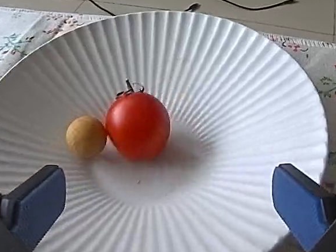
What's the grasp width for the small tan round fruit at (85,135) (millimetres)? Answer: About 26 mm.
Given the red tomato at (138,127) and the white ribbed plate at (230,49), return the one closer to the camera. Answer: The red tomato.
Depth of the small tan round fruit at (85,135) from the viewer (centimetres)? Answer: About 25.0 cm.
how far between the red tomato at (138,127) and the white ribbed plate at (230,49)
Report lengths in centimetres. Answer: About 8.6 cm.
